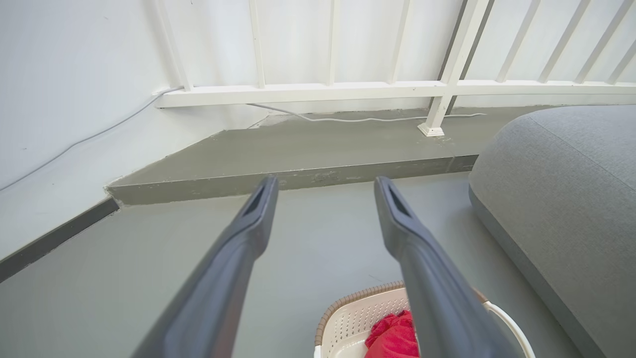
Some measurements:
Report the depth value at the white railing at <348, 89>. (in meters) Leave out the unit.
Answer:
0.69
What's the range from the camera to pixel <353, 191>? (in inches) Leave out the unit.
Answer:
29
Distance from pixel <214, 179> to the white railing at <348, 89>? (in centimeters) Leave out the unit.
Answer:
45
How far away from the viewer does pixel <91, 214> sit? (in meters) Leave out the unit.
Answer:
0.60
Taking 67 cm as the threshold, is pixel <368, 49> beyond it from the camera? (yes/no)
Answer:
Yes
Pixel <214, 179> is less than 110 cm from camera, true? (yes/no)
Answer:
Yes
